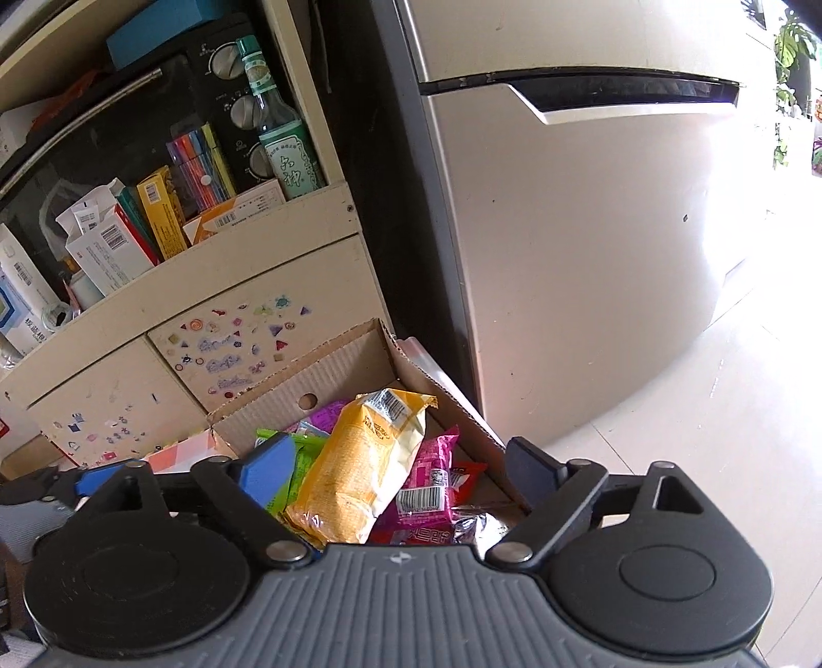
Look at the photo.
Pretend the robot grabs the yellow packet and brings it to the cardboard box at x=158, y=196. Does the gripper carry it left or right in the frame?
left
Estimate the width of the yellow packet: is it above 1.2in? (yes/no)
yes
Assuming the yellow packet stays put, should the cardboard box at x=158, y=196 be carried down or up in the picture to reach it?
down
